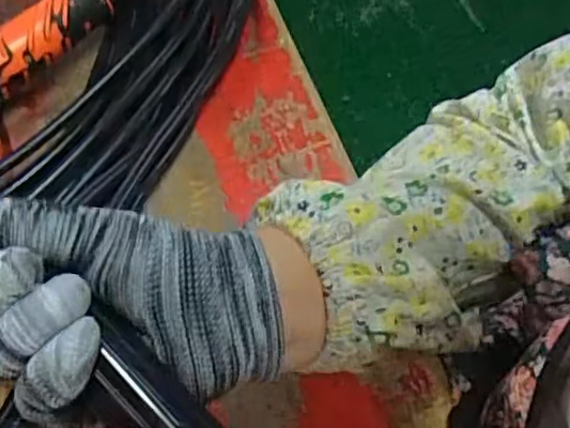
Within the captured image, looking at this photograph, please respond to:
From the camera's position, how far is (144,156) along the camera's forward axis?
45.7cm

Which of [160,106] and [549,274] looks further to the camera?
[160,106]

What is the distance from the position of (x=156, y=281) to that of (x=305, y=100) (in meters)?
0.31

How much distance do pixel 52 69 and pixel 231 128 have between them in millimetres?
141

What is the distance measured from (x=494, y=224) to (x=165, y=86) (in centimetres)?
26.0

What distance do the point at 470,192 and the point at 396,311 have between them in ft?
0.23

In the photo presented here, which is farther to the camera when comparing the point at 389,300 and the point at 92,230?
the point at 389,300

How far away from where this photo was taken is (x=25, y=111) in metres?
0.48

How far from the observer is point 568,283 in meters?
0.29

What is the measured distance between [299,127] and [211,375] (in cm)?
29.3

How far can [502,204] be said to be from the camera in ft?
1.00

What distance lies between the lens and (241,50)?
51.9cm

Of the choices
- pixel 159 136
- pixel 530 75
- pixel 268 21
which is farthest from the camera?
pixel 268 21

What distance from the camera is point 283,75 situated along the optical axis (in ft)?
1.70

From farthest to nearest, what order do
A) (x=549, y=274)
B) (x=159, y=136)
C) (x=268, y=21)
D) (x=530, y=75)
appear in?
(x=268, y=21), (x=159, y=136), (x=530, y=75), (x=549, y=274)

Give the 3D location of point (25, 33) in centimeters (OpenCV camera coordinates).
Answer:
(-18.1, -12.5, 44.9)

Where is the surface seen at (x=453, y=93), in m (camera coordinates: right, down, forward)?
(0.500, -0.359, 2.094)

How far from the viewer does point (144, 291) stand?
8.77 inches

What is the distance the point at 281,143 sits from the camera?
1.590 ft

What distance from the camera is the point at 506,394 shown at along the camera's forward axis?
0.837 feet

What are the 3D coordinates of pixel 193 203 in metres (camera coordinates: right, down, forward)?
(-0.065, -0.007, 0.457)

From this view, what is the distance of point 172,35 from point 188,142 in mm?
78

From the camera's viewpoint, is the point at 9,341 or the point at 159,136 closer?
the point at 9,341
